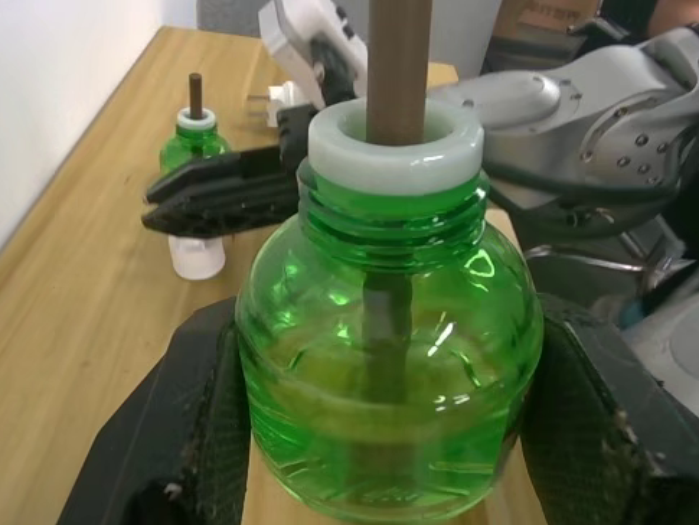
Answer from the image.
As far as I can tell, the green liquid bottle located at (386,380) is 7.0 cm from the camera.
The camera is separated from pixel (428,429) by 7.2 cm.
distance from the green liquid bottle located at (386,380) to pixel (469,279) is roughly 1.6 cm
The camera is separated from pixel (278,280) by 7.5 cm.
From the viewpoint of this photo, pixel (469,279) is 7.2 cm away.
With pixel (587,111) set to zero depth, pixel (124,209) sits at 10.9 cm.
Of the two, pixel (678,354) and pixel (372,367), the one nearest the camera is pixel (372,367).
